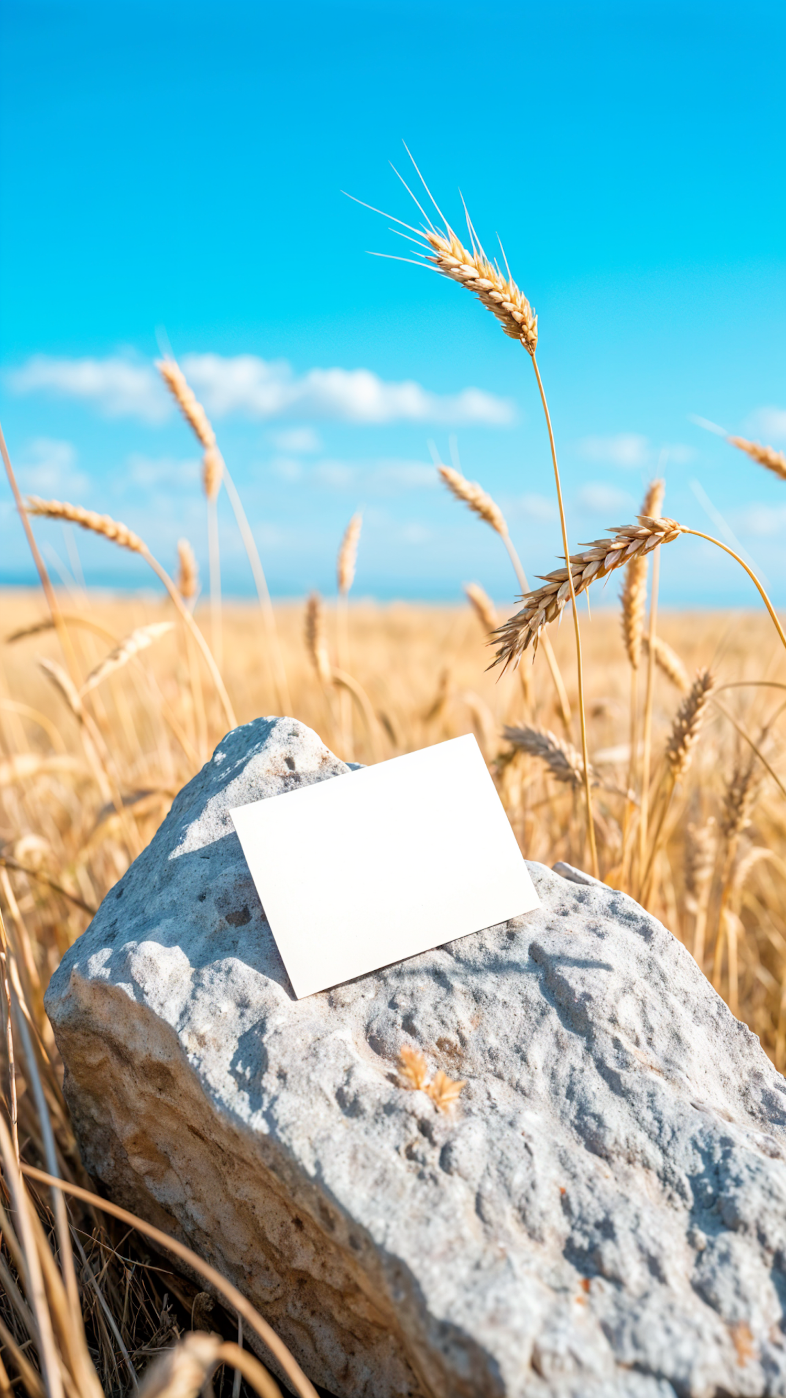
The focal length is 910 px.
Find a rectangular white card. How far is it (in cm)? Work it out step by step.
Location: (382, 864)
Endpoints: (262, 903), (508, 822)
Apparent span = √((508 − 262)² + (903 − 822)²) = 259 px
Real span ≈ 9.1 cm
Depth = focal length × real span / apparent span = 910 × 9.1 / 259 = 32.0 cm
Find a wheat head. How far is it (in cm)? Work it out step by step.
Location: (582, 579)
Endpoints: (492, 661), (669, 519)
Apparent span = √((669 − 492)² + (661 − 519)²) = 227 px
Real span ≈ 7.4 cm
Depth = focal length × real span / apparent span = 910 × 7.4 / 227 = 29.7 cm
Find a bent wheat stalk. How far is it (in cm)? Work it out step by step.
Location: (501, 529)
Endpoints: (450, 467), (568, 733)
Apparent span = √((568 − 450)² + (733 − 467)²) = 291 px
Real span ≈ 14.1 cm
Depth = focal length × real span / apparent span = 910 × 14.1 / 291 = 44.1 cm
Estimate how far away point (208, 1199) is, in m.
0.302
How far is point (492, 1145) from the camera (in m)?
0.260
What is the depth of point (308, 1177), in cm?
25.2
